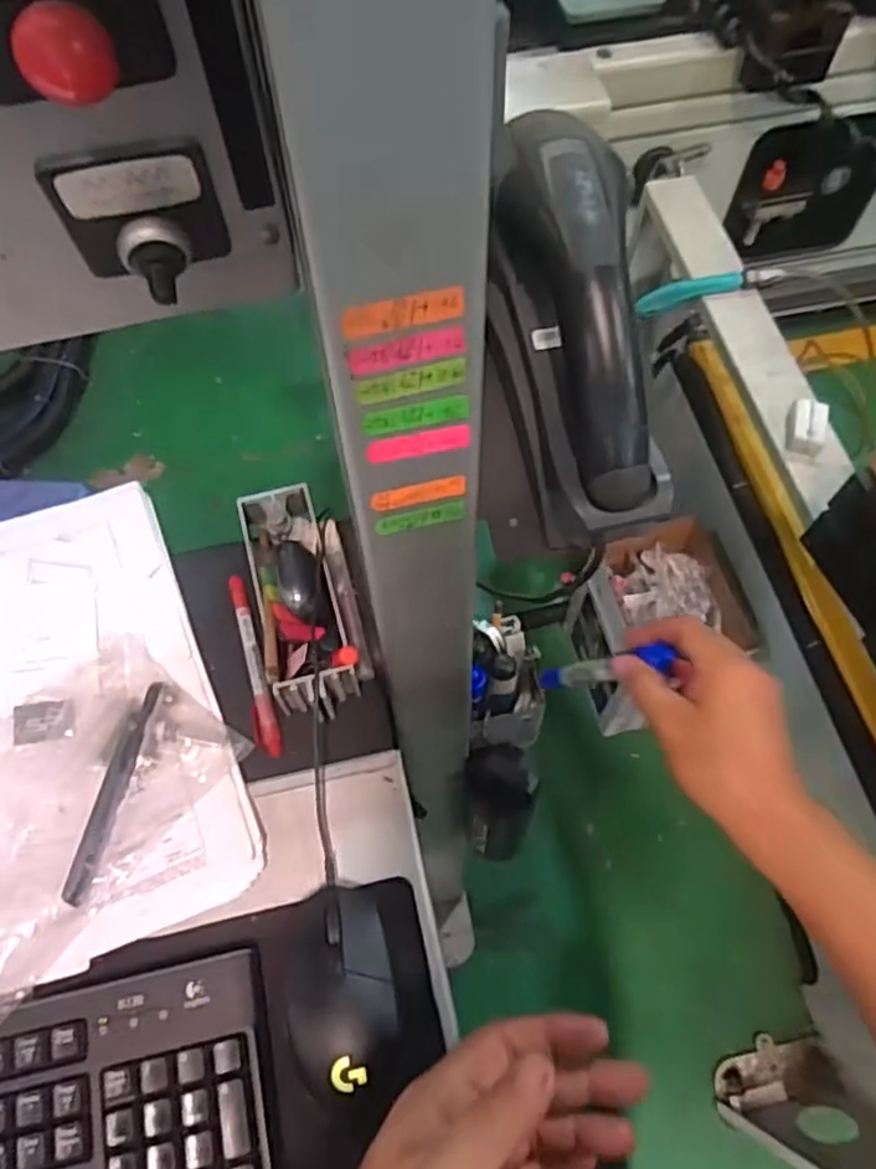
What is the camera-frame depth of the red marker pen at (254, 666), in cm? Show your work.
Edge pixels: (238, 576), (273, 757)
Real size parallel to the image plane ≈ 12.4 cm
Size in the image = √((273 − 238)² + (757 − 576)²) = 184 px
Focal length ≈ 760 px
Depth = focal length × real size ÷ size in the image = 760 × 12.4 ÷ 184 = 51.2 cm
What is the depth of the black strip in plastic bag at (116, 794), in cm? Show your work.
Edge pixels: (152, 684), (70, 906)
Real size parallel to the image plane ≈ 14.3 cm
Size in the image = √((152 − 70)² + (906 − 684)²) = 237 px
Depth = focal length × real size ÷ size in the image = 760 × 14.3 ÷ 237 = 45.9 cm
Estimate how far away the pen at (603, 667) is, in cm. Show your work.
Edge pixels: (541, 673), (681, 659)
Real size parallel to the image plane ≈ 9.9 cm
Size in the image = √((681 − 541)² + (673 − 659)²) = 141 px
Depth = focal length × real size ÷ size in the image = 760 × 9.9 ÷ 141 = 53.4 cm
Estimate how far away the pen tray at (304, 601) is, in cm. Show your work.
Edge pixels: (279, 488), (329, 718)
Real size parallel to the image plane ≈ 15.9 cm
Size in the image = √((329 − 279)² + (718 − 488)²) = 235 px
Depth = focal length × real size ÷ size in the image = 760 × 15.9 ÷ 235 = 51.4 cm
